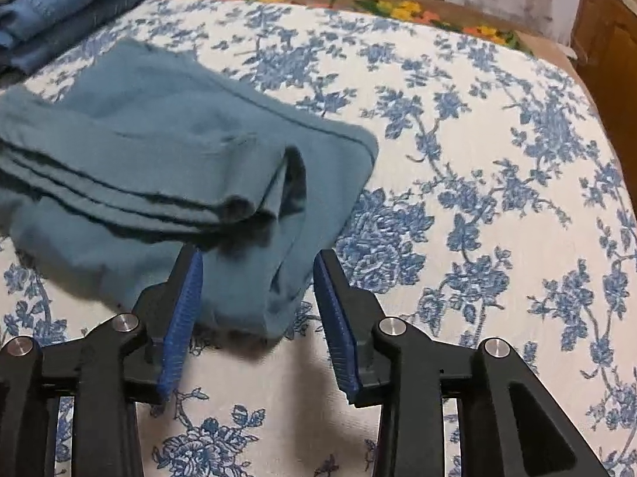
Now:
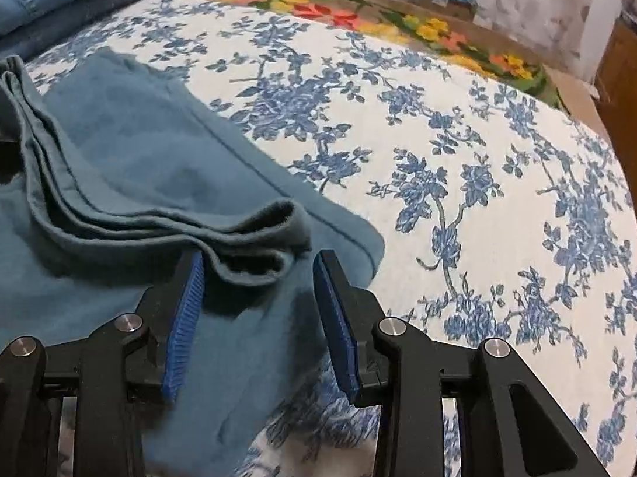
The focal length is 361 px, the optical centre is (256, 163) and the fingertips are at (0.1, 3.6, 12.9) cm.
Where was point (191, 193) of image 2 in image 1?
[221, 129]
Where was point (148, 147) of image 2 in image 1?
[179, 103]
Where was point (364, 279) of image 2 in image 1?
[365, 170]
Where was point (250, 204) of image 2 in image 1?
[266, 131]
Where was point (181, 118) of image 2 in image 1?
[200, 82]
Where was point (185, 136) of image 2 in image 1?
[205, 94]
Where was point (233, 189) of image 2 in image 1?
[252, 124]
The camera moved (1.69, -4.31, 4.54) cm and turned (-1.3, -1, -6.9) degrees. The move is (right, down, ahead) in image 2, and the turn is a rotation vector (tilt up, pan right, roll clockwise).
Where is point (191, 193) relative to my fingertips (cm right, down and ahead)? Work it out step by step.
In image 1: (221, 129)
Lens distortion: small
Corrected for the turn = (221, 129) rotated by (1.3, 1, 6.9) degrees = (232, 117)
Disparity in y = 117 - 193 = -76 px
Pixels from centre = 117 - 163 = -46 px
Depth = (focal length * move down - pixels from centre * move ahead) / disparity = (361 * (-4.31) - (-46) * 4.54) / (-76) = (-1555.91 - (-208.84)) / (-76) = -1347.07 / (-76) = 17.7 cm
Right of the camera = (x - centre x) * depth / focal length = (191 - 256) * 17.7 / 361 = -3.2 cm
Down from the camera = (y - centre y) * depth / focal length = (193 - 163) * 17.7 / 361 = 1.5 cm
Offset = (right, down, depth) - fingertips = (-3.2, 1.5, 17.7) - (0.1, 3.6, 12.9) = (-3.3, -2.1, 4.8) cm
Would the fingertips close on that exact spot? no
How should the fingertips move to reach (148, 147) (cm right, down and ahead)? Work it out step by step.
In image 1: (179, 103)
Lens distortion: small
Corrected for the turn = (179, 103) rotated by (1.3, 1, 6.9) degrees = (193, 86)
Disparity in y = 86 - 147 = -61 px
Pixels from centre = 86 - 163 = -77 px
Depth = (focal length * move down - pixels from centre * move ahead) / disparity = (361 * (-4.31) - (-77) * 4.54) / (-61) = (-1555.91 - (-349.58)) / (-61) = -1206.33 / (-61) = 19.8 cm
Right of the camera ~ -6.1 cm
Down from the camera ~ -0.9 cm
Offset = (right, down, depth) - fingertips = (-6.1, -0.9, 19.8) - (0.1, 3.6, 12.9) = (-6.2, -4.5, 6.9) cm
Would the fingertips close on that exact spot? no
